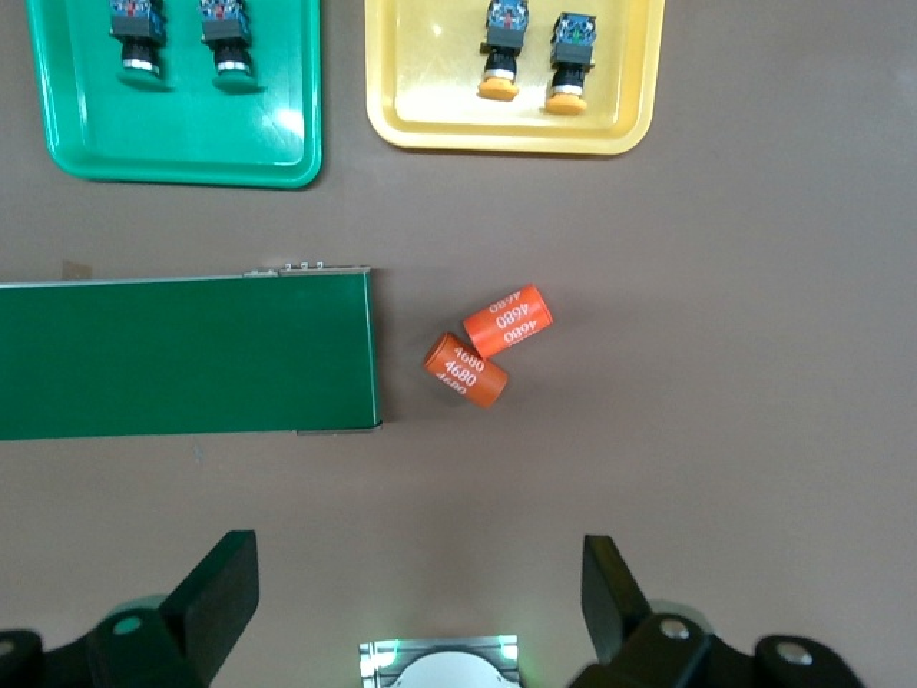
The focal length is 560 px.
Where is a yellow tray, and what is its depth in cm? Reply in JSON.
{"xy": [424, 63], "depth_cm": 52.2}
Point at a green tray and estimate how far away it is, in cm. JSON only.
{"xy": [189, 132], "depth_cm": 53.3}
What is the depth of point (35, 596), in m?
0.659
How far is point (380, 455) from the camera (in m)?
0.625
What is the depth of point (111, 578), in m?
0.655
